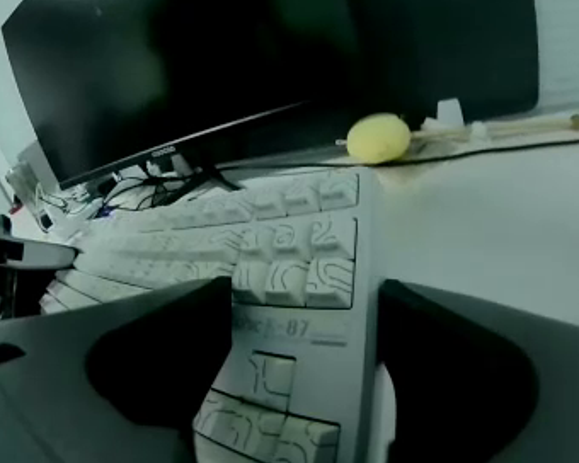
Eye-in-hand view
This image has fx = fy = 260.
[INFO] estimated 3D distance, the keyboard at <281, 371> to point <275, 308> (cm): 2
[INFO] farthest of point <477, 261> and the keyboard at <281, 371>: point <477, 261>
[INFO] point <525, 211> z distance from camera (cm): 20
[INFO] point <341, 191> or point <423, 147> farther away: point <423, 147>
